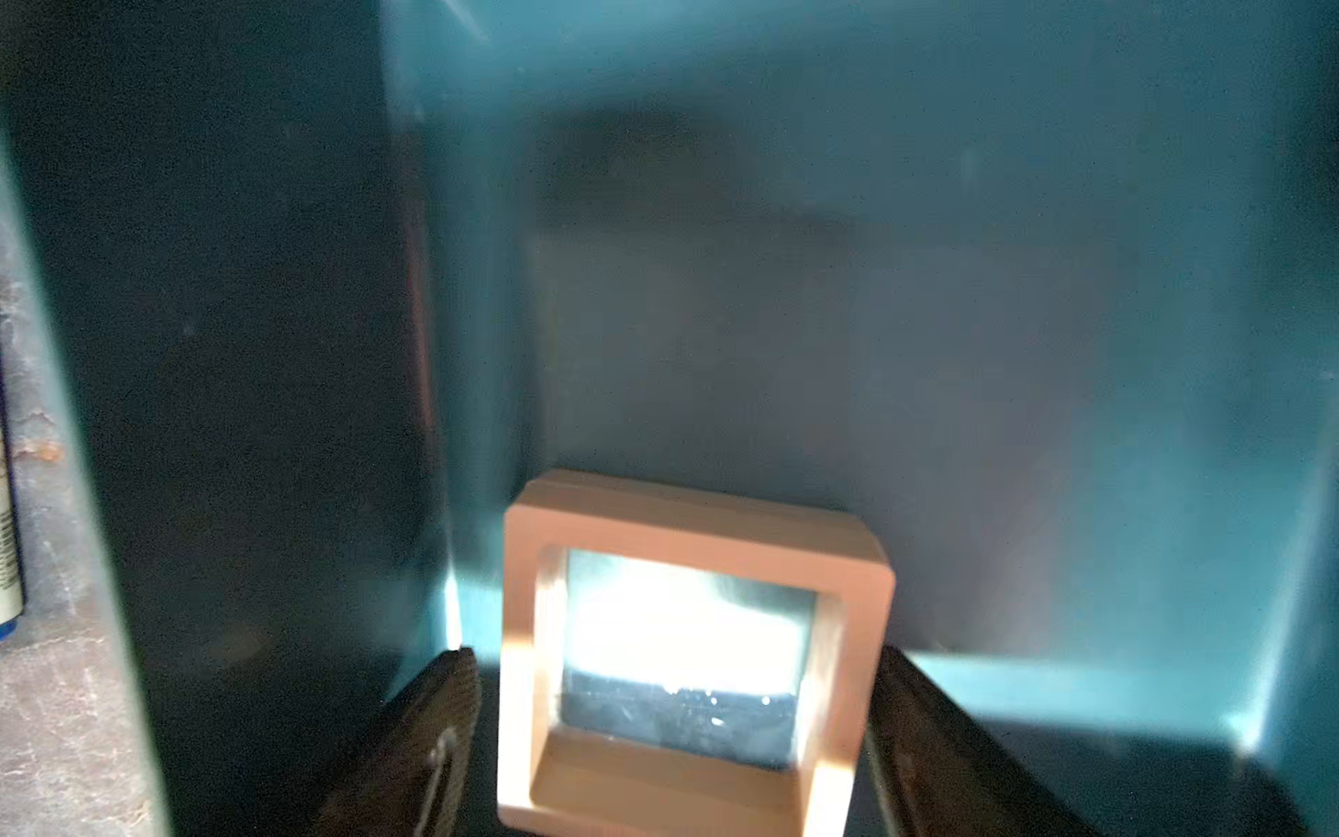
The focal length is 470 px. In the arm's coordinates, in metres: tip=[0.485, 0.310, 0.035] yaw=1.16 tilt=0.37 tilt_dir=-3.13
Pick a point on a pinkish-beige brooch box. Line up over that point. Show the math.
Pinkish-beige brooch box: at (688, 521)
Where the gripper would land: (673, 632)
Error right in the image ≈ 0.004 m
Error up in the image ≈ 0.032 m
Image right, in the arm's axes = (cos(yaw), sin(yaw)) = (cos(1.16), sin(1.16)) = (0.399, 0.917)
Image up, in the arm's axes = (-sin(yaw), cos(yaw)) = (-0.917, 0.399)
Move = error right · image right + error up · image up = 0.004 · (0.399, 0.917) + 0.032 · (-0.917, 0.399) = (-0.028, 0.016) m
New position = tip + move = (0.485, 0.310) + (-0.028, 0.016) = (0.457, 0.326) m
Distance to move = √((-0.028)² + 0.016²) = 0.032 m
Lined up before moving (within 0.02 m)? 0.032 ≥ 0.02, so no
